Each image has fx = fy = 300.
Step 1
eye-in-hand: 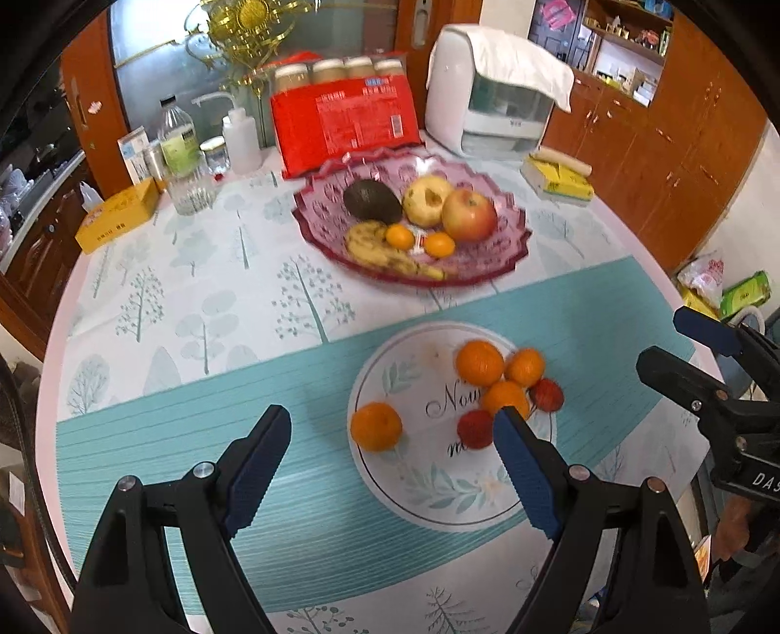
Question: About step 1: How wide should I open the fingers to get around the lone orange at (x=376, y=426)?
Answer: 1.6 inches

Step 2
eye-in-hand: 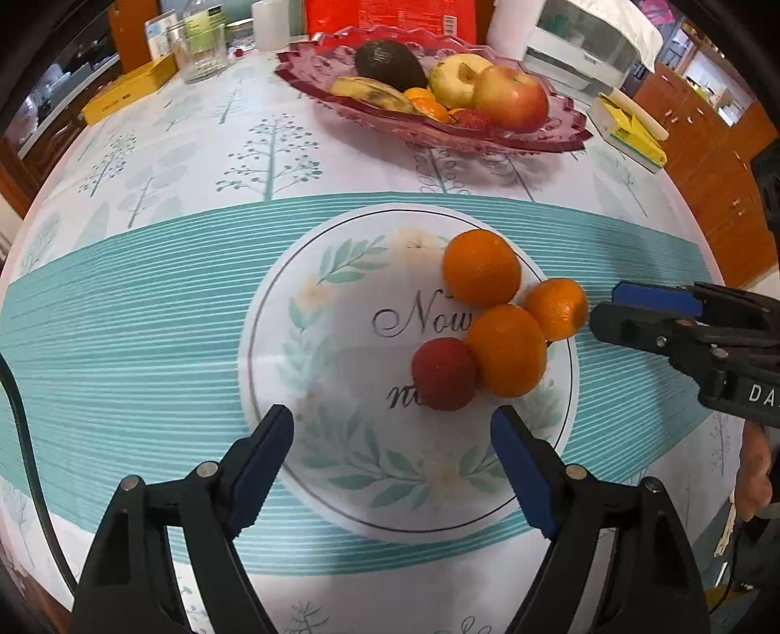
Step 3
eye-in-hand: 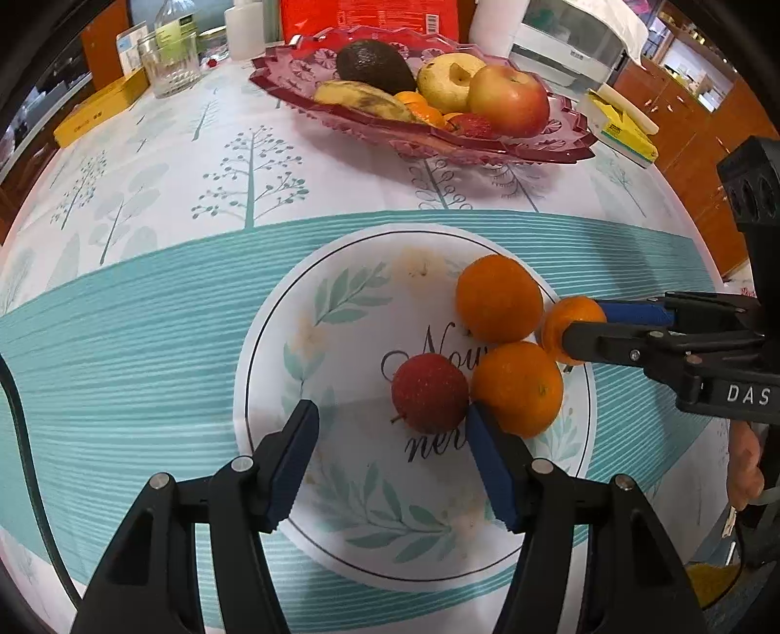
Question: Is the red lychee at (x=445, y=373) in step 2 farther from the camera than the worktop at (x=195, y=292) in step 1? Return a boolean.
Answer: false

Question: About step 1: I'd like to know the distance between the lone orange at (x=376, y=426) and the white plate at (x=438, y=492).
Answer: 3.2 inches

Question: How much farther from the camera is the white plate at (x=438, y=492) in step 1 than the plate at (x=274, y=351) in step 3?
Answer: 3.3 inches

